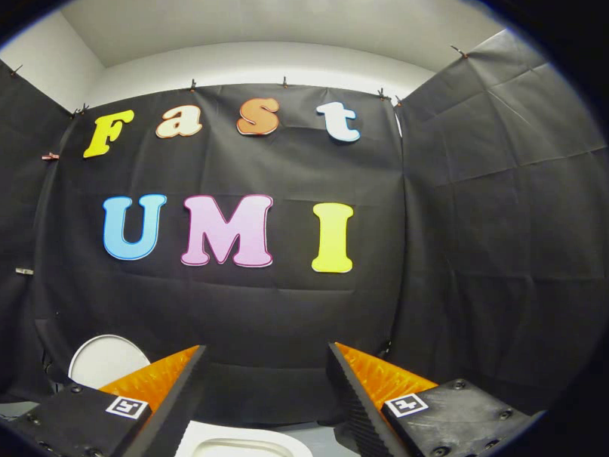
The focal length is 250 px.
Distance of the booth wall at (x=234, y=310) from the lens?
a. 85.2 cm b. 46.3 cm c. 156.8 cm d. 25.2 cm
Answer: a
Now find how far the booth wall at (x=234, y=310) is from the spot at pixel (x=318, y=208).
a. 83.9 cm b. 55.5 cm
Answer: b
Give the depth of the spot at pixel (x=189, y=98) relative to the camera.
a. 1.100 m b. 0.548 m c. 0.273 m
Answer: a
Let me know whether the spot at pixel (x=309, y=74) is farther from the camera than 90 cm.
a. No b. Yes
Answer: b
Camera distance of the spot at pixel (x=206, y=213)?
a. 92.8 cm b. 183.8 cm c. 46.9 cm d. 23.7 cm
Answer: a
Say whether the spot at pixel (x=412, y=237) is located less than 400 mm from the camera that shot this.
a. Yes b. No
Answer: b
